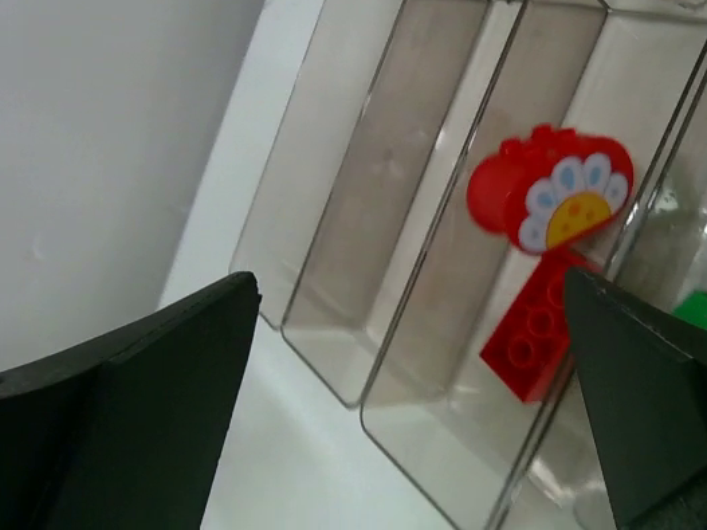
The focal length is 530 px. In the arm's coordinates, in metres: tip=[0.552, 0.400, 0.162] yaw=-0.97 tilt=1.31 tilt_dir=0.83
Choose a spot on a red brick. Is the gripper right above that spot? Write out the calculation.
Red brick: pixel (534, 337)
Where the gripper would land: (595, 325)
Offset right in the image ≈ -0.020 m
Offset up in the image ≈ -0.006 m
Image right, in the arm's axes = (cos(yaw), sin(yaw)) = (cos(-0.97), sin(-0.97)) = (0.565, -0.825)
Image up, in the arm's axes = (-sin(yaw), cos(yaw)) = (0.825, 0.565)
Move = offset right * image right + offset up * image up = -0.020 * (0.565, -0.825) + (-0.006) * (0.825, 0.565) = (-0.016, 0.013) m
New position = tip + move = (0.552, 0.400) + (-0.016, 0.013) = (0.536, 0.413) m
Length of the move = sqrt((-0.016)^2 + 0.013^2) = 0.021 m
Lined up (within 0.02 m)? 0.021 >= 0.02, so no
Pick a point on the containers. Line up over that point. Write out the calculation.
Containers: pixel (400, 154)
Where the gripper would land: (595, 325)
Offset right in the image ≈ -0.095 m
Offset up in the image ≈ 0.105 m
Image right, in the arm's axes = (cos(yaw), sin(yaw)) = (cos(-0.97), sin(-0.97)) = (0.565, -0.825)
Image up, in the arm's axes = (-sin(yaw), cos(yaw)) = (0.825, 0.565)
Move = offset right * image right + offset up * image up = -0.095 * (0.565, -0.825) + 0.105 * (0.825, 0.565) = (0.033, 0.138) m
New position = tip + move = (0.552, 0.400) + (0.033, 0.138) = (0.585, 0.538) m
Length of the move = sqrt(0.033^2 + 0.138^2) = 0.142 m
Lined up already (within 0.02 m)? 0.142 >= 0.02, so no
